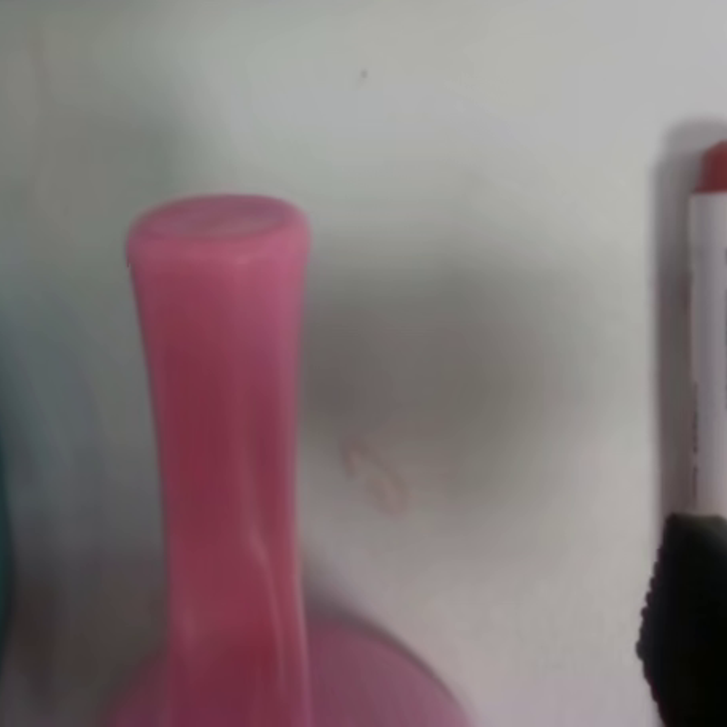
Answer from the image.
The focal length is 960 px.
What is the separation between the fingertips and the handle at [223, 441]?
1.0 in.
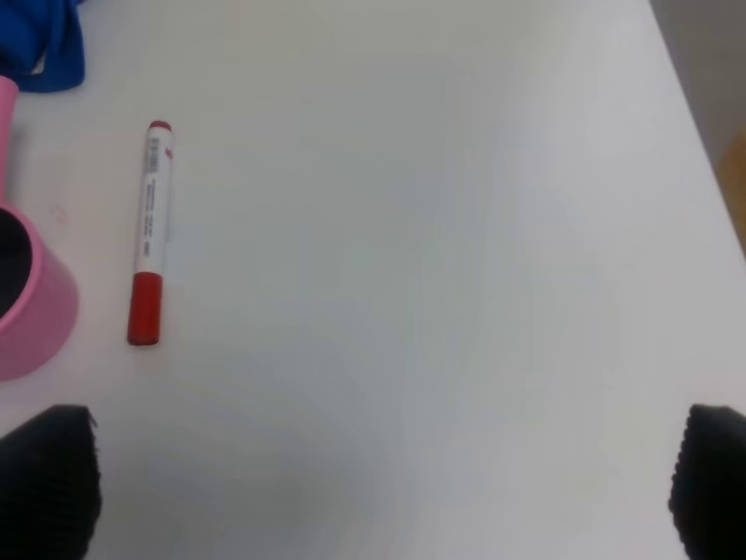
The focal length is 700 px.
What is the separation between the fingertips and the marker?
12.0 in.
